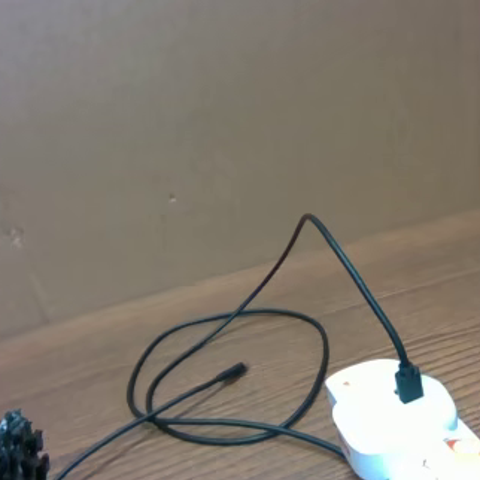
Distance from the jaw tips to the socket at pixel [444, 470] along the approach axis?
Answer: Around 12.4 centimetres.
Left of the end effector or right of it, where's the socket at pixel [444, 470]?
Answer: Right.
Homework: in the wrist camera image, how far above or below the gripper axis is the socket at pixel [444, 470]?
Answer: 14.2 centimetres down.
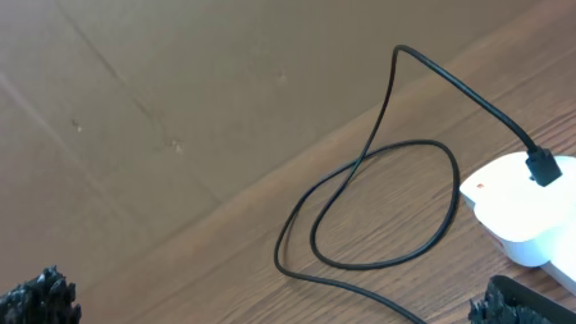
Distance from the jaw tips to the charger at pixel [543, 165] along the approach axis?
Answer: Around 14.0 centimetres.
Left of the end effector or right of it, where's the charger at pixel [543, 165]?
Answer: Right.
